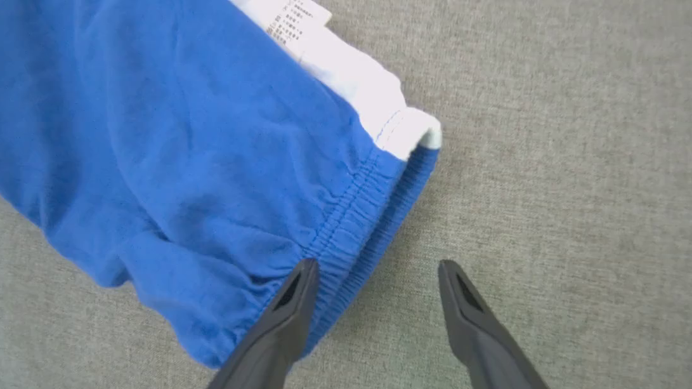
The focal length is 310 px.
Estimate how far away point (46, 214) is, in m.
0.14
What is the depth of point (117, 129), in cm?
13.7
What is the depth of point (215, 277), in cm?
11.8
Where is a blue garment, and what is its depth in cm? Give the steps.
Position in the image: (197, 172)
Edges: (78, 266), (253, 24)
Size in the image = sqrt((253 - 78)**2 + (266 - 24)**2) = 299 px
Actual size ~ 13.5 cm
Distance from the camera = focal length * actual size / size in the image = 310 * 13.5 / 299 = 14.0 cm
